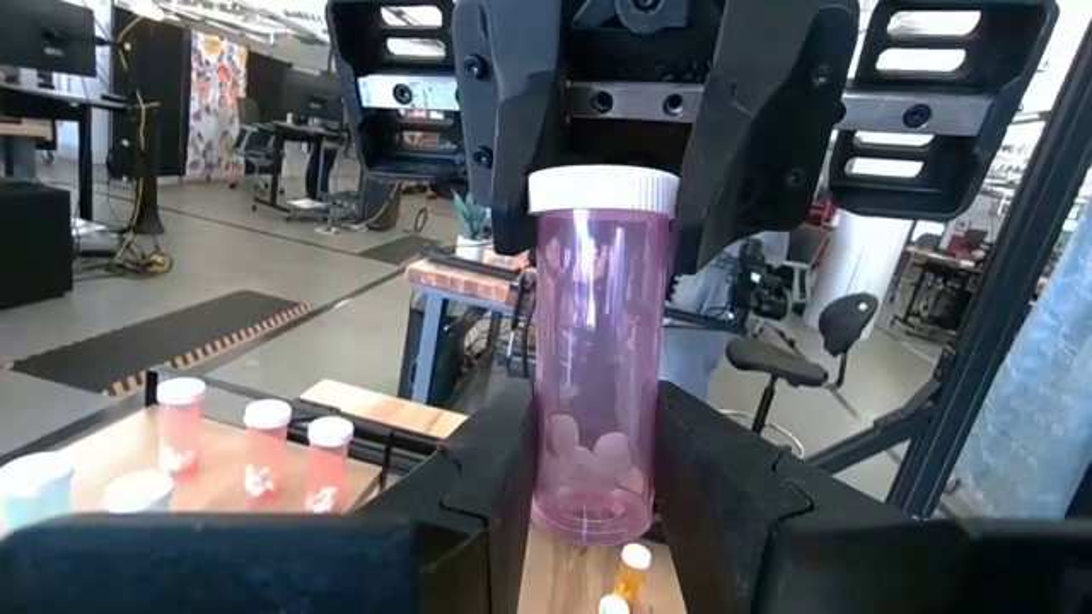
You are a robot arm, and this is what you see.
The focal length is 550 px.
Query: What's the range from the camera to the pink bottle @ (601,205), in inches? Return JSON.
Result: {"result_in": 3.7}
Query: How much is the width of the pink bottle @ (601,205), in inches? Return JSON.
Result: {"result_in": 0.8}
